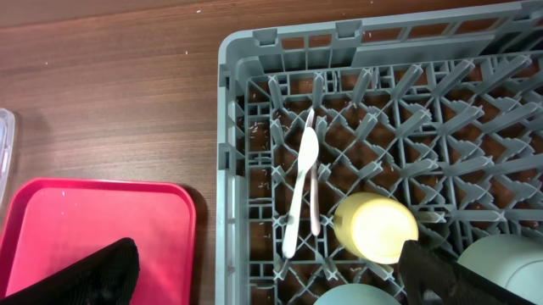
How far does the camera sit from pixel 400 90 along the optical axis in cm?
33.9

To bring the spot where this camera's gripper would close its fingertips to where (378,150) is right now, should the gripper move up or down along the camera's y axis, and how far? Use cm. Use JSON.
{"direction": "up", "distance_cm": 3.7}

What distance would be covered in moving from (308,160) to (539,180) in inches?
10.39

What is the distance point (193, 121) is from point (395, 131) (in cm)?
28.5

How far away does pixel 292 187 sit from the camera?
1.164 feet

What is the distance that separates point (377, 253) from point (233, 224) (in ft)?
0.488

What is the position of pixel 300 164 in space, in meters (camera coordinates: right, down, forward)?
(0.038, 0.016, 0.329)

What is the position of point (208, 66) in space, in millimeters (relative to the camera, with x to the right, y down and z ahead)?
(-95, -134, 432)

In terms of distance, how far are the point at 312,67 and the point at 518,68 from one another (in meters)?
0.230

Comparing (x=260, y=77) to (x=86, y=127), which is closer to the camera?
(x=260, y=77)

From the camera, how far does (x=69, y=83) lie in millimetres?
462

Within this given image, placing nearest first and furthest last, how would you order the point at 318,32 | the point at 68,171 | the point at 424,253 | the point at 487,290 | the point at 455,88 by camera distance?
1. the point at 487,290
2. the point at 424,253
3. the point at 318,32
4. the point at 455,88
5. the point at 68,171

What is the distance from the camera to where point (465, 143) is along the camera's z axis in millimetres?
328

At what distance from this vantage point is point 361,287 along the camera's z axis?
0.287 m

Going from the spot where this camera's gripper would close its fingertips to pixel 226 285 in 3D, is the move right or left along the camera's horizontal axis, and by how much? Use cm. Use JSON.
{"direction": "left", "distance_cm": 4.1}

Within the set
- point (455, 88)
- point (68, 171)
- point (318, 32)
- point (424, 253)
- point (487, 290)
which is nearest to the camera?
point (487, 290)

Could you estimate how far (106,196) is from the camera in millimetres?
405

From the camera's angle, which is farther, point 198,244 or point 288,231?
point 198,244

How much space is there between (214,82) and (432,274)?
1.304 feet

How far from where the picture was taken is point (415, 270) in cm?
8.5

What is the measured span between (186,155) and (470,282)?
381mm

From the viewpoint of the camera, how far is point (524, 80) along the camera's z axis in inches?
13.33

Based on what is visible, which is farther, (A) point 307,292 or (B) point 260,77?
(B) point 260,77

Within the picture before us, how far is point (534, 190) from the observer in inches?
11.85

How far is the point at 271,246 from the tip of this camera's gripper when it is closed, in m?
0.276

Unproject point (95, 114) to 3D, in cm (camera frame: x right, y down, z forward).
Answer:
(-28.0, -6.0, 44.2)

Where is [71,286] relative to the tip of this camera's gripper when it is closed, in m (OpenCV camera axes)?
(-0.046, -0.003, -0.031)
